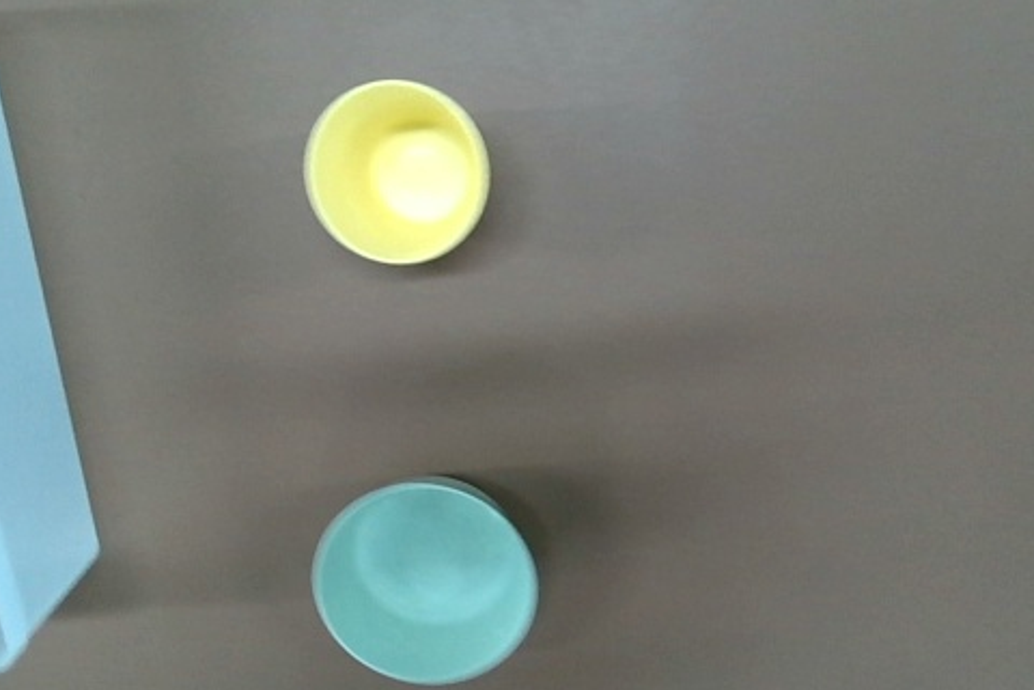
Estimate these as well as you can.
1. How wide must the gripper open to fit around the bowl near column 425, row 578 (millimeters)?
roughly 115 mm
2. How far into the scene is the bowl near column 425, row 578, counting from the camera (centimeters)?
Roughly 47.8 cm.
